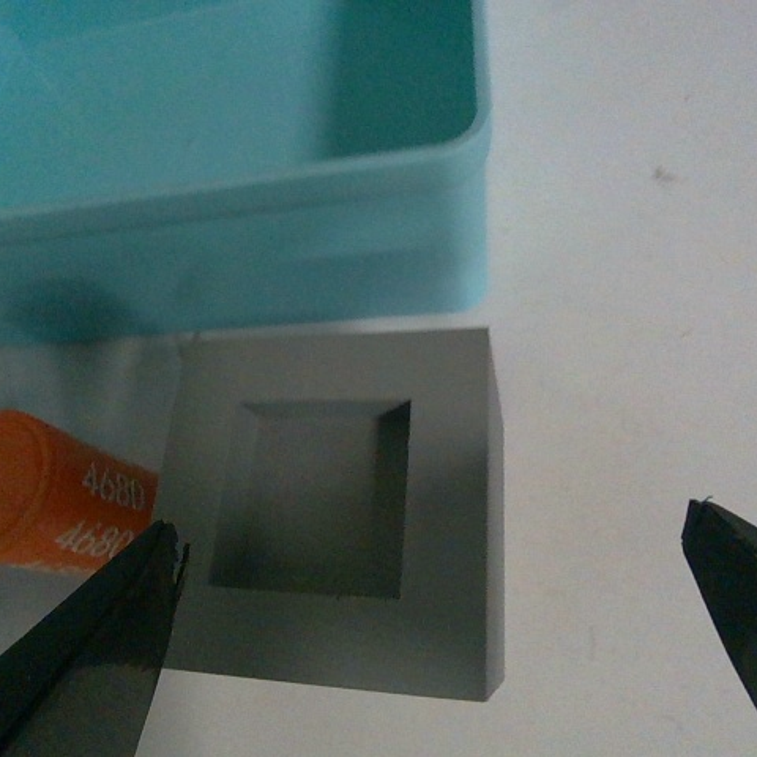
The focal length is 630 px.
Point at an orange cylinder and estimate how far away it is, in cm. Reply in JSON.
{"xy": [22, 495], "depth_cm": 18.8}
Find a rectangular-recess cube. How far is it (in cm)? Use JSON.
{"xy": [333, 480], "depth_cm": 17.7}
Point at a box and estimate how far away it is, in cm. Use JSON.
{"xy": [78, 172], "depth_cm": 35.7}
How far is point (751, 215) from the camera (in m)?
0.250
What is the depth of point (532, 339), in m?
0.254
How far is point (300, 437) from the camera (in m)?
0.184
